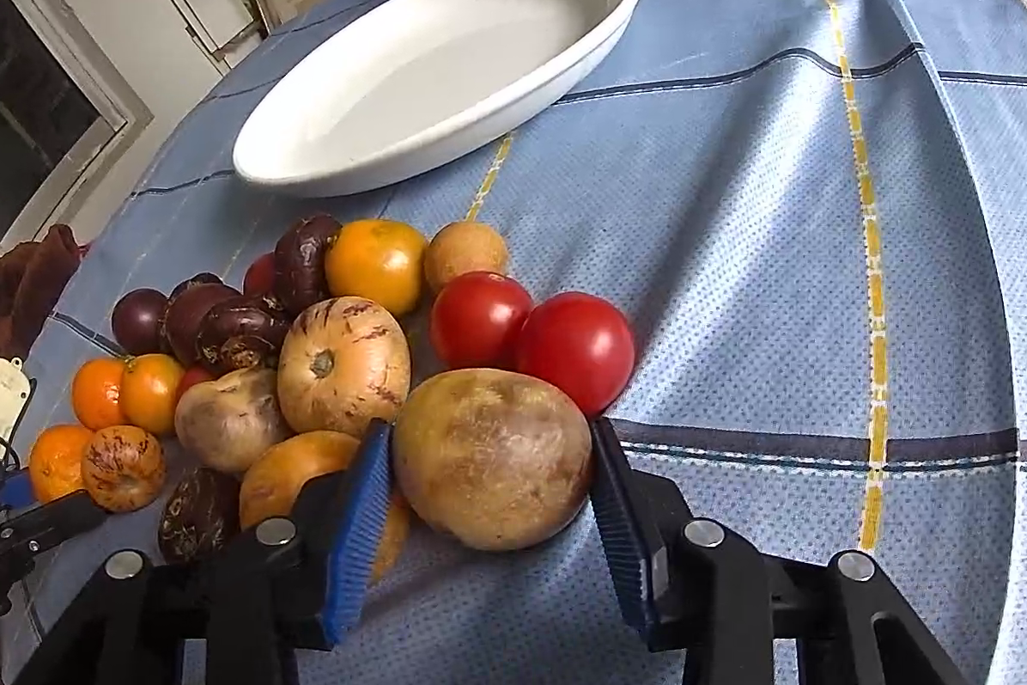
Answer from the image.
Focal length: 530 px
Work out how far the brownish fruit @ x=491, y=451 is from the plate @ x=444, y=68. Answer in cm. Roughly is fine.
27 cm

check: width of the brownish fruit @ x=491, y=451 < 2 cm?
no

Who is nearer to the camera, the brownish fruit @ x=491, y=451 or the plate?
the brownish fruit

